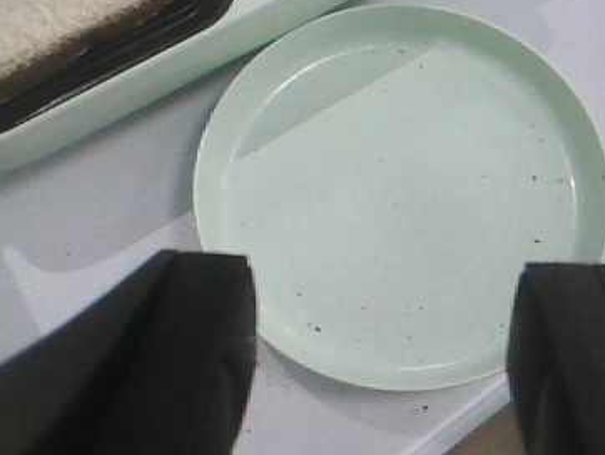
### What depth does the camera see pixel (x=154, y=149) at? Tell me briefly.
Relative to the camera, pixel (x=154, y=149) sits at a depth of 39.4 centimeters.

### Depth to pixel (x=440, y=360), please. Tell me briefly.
From the lens, pixel (x=440, y=360) is about 34.6 centimeters away.

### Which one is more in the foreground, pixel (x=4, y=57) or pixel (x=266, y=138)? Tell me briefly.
Comparing how far pixel (x=4, y=57) and pixel (x=266, y=138) are from the camera, the nearer is pixel (x=4, y=57).

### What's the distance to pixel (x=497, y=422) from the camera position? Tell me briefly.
Pixel (x=497, y=422) sits 34.7 centimeters from the camera.

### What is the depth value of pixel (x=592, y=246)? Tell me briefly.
From the lens, pixel (x=592, y=246) is about 35.0 centimeters away.

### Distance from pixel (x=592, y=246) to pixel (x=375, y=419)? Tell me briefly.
The Euclidean distance from pixel (x=375, y=419) to pixel (x=592, y=246) measures 11.8 centimeters.

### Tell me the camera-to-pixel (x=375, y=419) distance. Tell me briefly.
The distance from the camera to pixel (x=375, y=419) is 34.5 centimeters.

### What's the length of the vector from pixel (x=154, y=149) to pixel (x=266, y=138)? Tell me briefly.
The segment joining pixel (x=154, y=149) and pixel (x=266, y=138) has a length of 5.3 centimeters.

